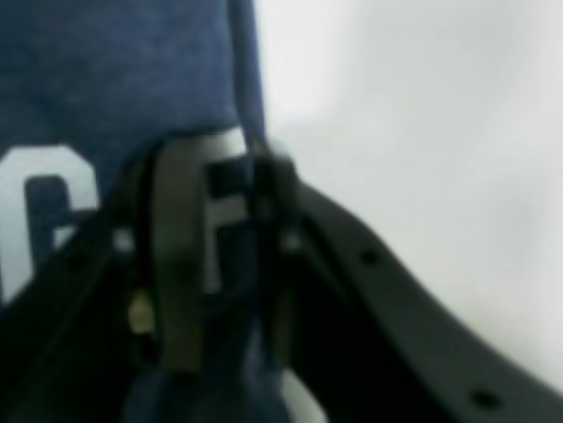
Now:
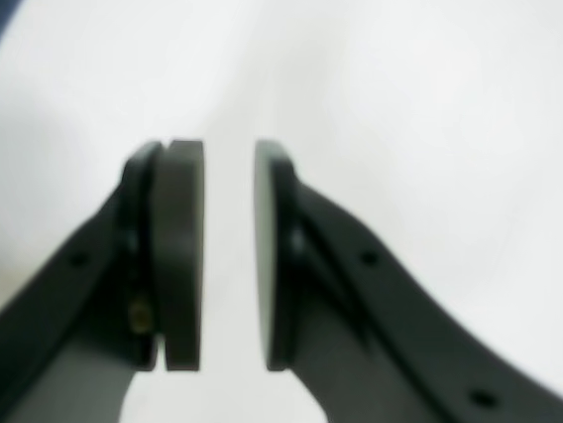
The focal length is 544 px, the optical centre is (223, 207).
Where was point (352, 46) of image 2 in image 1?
out of view
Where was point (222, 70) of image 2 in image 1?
[539, 121]
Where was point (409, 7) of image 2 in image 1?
out of view
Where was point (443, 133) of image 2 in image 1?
out of view
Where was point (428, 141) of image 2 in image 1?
out of view
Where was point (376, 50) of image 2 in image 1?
out of view
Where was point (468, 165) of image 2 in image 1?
out of view
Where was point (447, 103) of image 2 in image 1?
out of view
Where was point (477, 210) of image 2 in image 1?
out of view
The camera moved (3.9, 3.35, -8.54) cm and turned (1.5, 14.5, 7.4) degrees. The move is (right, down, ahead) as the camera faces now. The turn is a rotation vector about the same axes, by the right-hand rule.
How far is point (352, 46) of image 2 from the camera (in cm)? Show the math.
Same point in image 1: out of view, so can't triangulate
Estimated depth ≈ 24.7 cm
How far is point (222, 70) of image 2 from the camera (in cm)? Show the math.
Same point in image 1: (539, 121)
Lens distortion: small
Without the rotation = (539, 121) rotated by (-1.5, -14.5, -7.4) degrees = (364, 116)
Disparity in x = 364 - 222 = 142 px
Pixels from centre = 364 - 223 = 141 px
Depth = (focal length × move right - pixels from centre × move ahead) / disparity = (544 × 3.9 - 141 × (-8.54)) / 142 = (2121.6 - (-1204.14)) / 142 = 3325.74 / 142 = 23.4 cm
